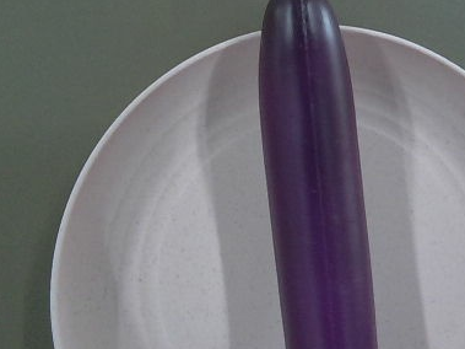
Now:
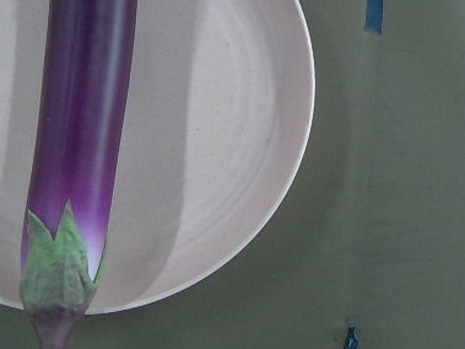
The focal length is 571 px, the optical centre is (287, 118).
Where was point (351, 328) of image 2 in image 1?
out of view
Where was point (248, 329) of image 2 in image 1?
out of view
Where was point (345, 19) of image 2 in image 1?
out of view
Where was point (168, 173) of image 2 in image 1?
out of view
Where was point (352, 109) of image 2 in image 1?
out of view
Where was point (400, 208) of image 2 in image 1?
out of view
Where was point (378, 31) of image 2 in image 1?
out of view
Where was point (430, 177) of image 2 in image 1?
out of view
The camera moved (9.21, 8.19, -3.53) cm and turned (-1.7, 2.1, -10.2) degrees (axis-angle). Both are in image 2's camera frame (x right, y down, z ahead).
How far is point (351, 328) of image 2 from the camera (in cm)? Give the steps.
Match in image 1: out of view, so can't triangulate
Depth by eye ≈ 31.8 cm
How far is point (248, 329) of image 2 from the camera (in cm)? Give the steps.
Match in image 1: out of view, so can't triangulate
Depth by eye ≈ 31.2 cm
